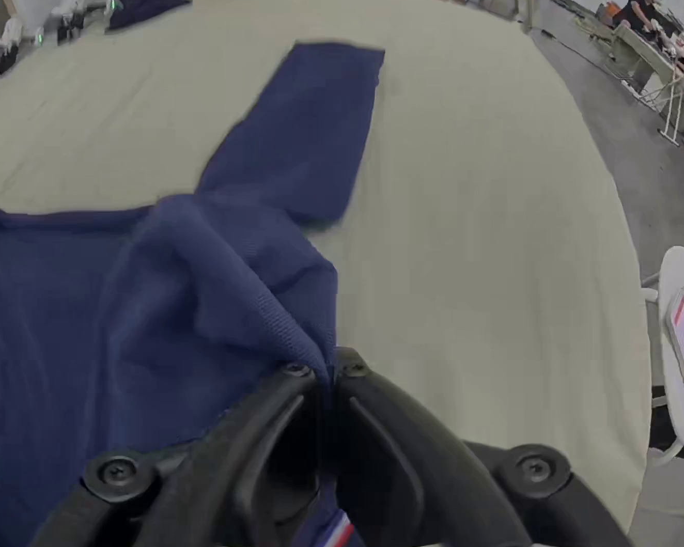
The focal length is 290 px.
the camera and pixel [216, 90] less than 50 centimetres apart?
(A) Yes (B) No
A

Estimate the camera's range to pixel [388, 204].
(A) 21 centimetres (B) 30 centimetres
A

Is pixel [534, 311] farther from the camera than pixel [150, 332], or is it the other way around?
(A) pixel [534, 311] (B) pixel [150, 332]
A

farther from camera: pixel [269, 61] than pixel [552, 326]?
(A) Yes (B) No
A

